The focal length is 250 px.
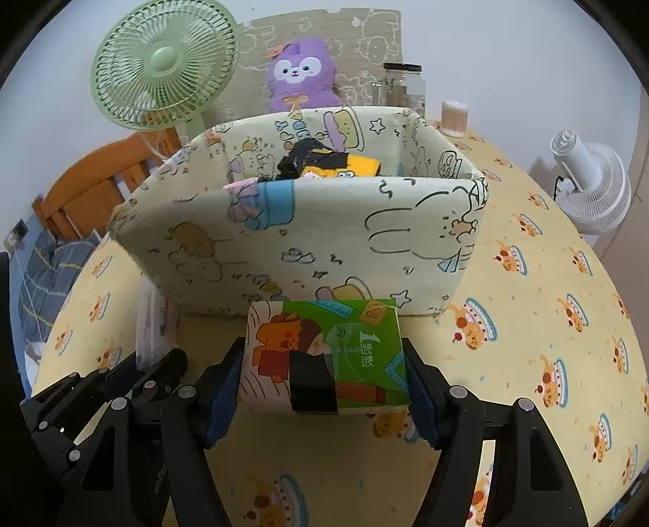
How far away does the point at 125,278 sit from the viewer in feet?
0.708

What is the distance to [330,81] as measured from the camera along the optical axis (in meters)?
0.361

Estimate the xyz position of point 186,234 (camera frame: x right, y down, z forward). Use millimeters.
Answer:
(-63, -20, 103)

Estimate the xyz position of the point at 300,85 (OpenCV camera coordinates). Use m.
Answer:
(-0.039, -0.343, 0.349)

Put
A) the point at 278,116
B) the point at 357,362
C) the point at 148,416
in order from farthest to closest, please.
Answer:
the point at 278,116
the point at 357,362
the point at 148,416

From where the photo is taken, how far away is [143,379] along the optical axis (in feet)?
0.331

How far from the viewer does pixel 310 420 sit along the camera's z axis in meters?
0.121

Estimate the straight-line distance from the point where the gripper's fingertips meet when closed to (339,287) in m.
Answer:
0.032

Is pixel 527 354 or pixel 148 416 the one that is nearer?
pixel 148 416

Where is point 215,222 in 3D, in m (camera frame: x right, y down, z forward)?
(-0.045, -0.023, 0.097)

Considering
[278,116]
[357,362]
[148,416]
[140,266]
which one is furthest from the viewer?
[278,116]

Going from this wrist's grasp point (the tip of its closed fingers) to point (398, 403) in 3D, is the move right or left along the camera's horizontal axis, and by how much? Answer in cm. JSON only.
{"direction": "right", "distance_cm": 2.9}

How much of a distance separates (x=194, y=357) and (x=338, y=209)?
139 mm

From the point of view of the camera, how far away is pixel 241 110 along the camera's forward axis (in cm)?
46.2

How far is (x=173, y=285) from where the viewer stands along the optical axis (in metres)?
0.135

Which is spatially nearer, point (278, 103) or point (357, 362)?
point (357, 362)

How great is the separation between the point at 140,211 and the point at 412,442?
0.599 ft

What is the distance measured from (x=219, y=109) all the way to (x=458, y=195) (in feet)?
1.961

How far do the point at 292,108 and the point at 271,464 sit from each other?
19.20 inches

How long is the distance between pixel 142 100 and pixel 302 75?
0.280m

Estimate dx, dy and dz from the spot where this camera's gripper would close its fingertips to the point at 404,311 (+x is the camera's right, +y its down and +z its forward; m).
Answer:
(0.049, -0.016, 0.017)

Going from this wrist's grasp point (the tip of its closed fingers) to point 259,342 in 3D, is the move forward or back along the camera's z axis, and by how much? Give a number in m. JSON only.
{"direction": "back", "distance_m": 0.026}

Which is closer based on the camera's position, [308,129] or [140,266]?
[140,266]

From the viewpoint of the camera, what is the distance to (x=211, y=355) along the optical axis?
152 mm

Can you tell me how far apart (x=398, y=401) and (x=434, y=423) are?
2.3 centimetres

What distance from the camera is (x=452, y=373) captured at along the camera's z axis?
12.7 cm

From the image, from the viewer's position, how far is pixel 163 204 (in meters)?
0.094
